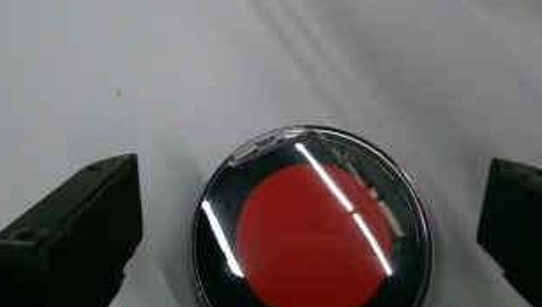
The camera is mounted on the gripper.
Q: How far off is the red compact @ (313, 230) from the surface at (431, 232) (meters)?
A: ~0.034 m
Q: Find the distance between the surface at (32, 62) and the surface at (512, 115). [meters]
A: Looks like 0.157 m.
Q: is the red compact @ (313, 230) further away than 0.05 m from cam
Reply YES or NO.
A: YES.
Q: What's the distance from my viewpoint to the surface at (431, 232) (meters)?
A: Its depth is about 0.106 m.
